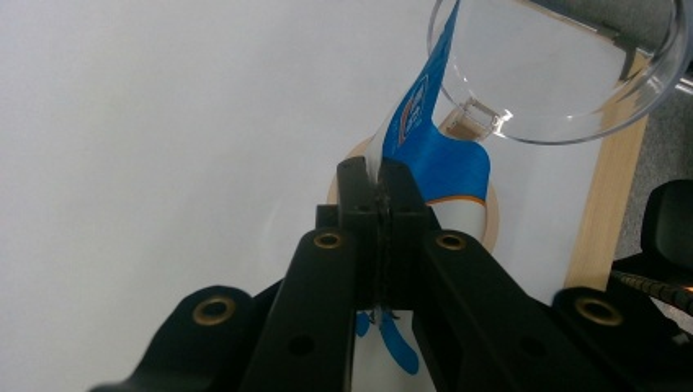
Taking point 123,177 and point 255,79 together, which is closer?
point 123,177

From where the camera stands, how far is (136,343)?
0.222 meters

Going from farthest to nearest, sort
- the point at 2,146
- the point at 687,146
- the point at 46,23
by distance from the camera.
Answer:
the point at 687,146 > the point at 46,23 > the point at 2,146

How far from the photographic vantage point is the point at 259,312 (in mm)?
65

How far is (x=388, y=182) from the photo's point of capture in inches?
4.00

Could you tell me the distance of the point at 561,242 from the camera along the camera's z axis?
0.265 metres

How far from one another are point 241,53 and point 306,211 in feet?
0.440

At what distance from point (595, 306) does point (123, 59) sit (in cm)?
31.6

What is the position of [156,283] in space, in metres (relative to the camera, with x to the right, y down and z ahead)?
(-0.124, 0.057, 0.231)

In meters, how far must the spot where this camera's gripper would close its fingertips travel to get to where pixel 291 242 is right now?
0.145

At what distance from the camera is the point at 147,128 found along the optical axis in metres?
0.253

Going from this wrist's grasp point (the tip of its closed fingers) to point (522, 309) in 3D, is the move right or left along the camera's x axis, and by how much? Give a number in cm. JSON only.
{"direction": "right", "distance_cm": 1.9}

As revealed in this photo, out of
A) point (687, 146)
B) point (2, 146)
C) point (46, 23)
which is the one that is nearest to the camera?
point (2, 146)

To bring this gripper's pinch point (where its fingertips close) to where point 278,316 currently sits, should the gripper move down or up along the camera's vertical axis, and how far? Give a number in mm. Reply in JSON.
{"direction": "down", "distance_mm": 17}

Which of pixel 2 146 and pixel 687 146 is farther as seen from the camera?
pixel 687 146

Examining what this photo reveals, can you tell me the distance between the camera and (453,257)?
0.073 meters

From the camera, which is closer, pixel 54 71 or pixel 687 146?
pixel 54 71

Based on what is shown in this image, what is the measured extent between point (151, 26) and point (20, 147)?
125 millimetres

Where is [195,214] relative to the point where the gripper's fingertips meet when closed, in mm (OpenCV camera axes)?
(-114, 11, 131)

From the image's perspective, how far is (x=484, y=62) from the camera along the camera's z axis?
0.289 m

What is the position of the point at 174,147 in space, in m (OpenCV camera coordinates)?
(-0.123, -0.035, 0.252)

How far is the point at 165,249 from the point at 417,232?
8.09 inches

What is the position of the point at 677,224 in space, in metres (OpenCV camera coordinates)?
(0.300, 0.026, 0.319)

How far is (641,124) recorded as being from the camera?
30.7cm

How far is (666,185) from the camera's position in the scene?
1.078 feet

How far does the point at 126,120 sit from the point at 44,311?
135mm

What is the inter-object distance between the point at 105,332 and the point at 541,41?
0.391m
